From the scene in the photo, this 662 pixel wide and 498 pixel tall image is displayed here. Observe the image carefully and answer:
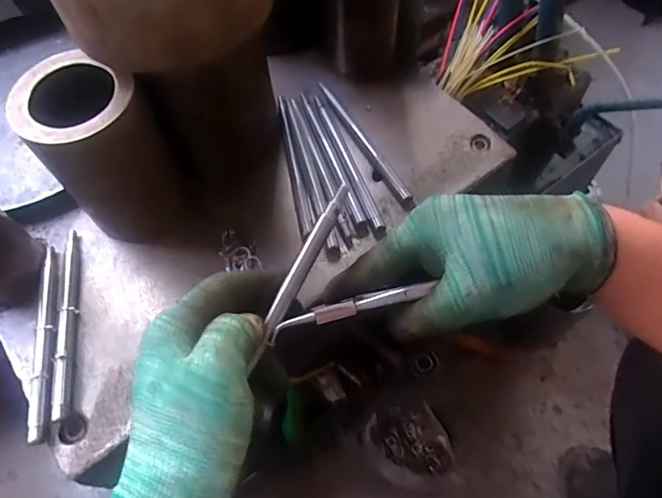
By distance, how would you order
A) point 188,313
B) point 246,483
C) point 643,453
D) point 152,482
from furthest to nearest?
point 246,483
point 643,453
point 188,313
point 152,482

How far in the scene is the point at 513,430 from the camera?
0.771 m

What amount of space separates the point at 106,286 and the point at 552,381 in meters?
0.691

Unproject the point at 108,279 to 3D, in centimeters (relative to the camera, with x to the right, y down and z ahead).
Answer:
(-19.0, 2.6, 43.6)

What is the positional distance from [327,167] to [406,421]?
18.36 inches

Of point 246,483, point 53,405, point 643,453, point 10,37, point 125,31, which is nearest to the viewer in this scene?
point 125,31

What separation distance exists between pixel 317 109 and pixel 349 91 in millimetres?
43

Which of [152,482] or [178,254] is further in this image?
[178,254]

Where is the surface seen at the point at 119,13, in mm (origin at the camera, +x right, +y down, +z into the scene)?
(-124, -138, 299)

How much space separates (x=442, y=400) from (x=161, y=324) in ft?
2.009

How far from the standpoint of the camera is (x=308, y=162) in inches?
18.43

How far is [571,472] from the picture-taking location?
70.7 cm

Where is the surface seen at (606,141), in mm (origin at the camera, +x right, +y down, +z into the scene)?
(388, -152, 718)

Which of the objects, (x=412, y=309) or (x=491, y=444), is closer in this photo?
(x=412, y=309)

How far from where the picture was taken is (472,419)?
780mm

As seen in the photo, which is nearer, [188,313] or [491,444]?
[188,313]

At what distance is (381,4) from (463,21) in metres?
0.186

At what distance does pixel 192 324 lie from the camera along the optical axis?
27.9cm

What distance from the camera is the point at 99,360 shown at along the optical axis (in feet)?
1.314

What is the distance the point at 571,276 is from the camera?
0.289 m

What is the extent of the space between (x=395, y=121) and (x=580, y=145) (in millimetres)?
379

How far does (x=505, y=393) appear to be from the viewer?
793 mm

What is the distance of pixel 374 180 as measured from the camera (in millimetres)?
470
